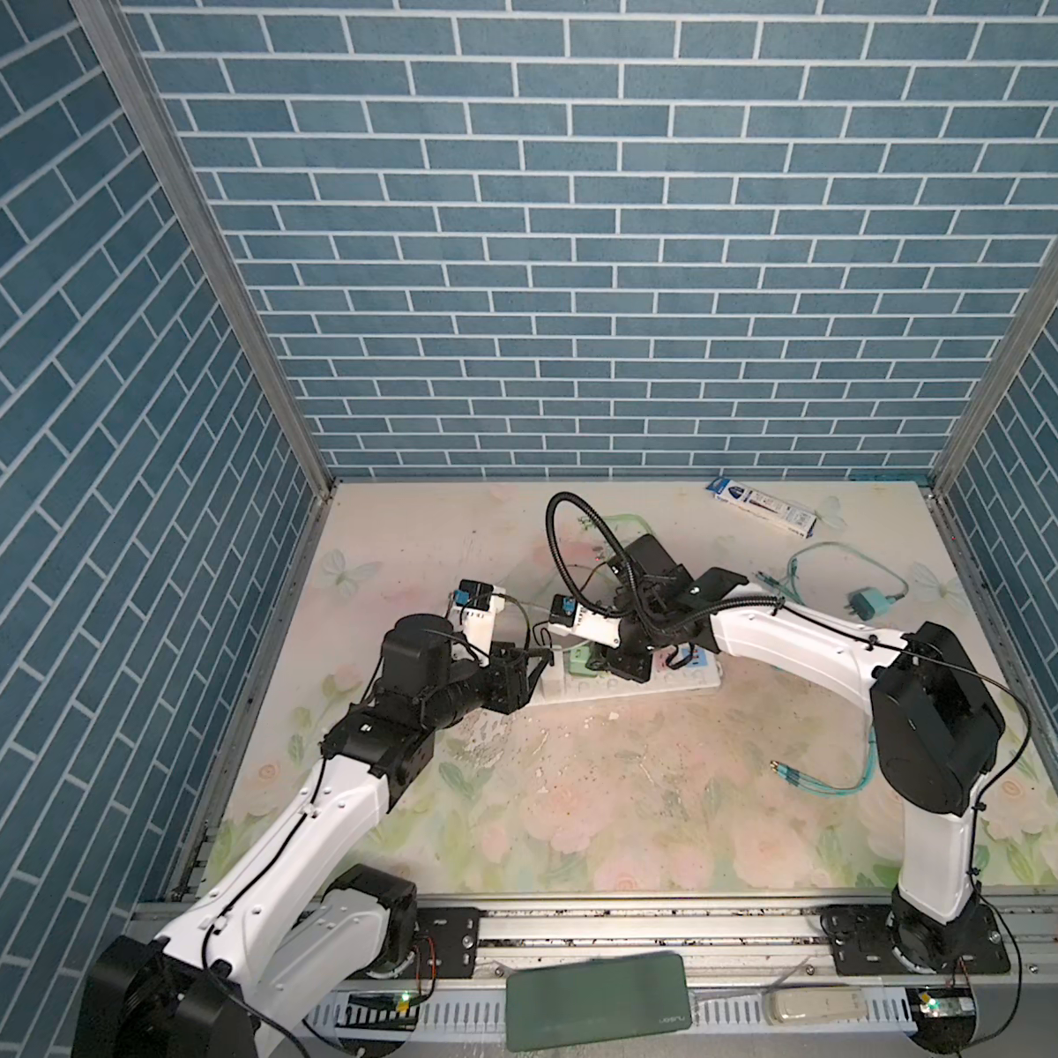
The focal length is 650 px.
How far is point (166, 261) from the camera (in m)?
0.848
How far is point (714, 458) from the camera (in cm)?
125.7
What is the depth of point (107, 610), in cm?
72.9
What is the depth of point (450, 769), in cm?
88.9
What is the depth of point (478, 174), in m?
0.857
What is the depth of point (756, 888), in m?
0.797
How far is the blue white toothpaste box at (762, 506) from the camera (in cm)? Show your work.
Actual size ~ 20.8 cm
Edge pixels: (707, 486), (816, 527)
Apparent size = sqrt((816 - 707)**2 + (527 - 486)**2) = 116 px
Distance = focal length * actual size / apparent size = 650 * 20.8 / 116 = 116.6 cm
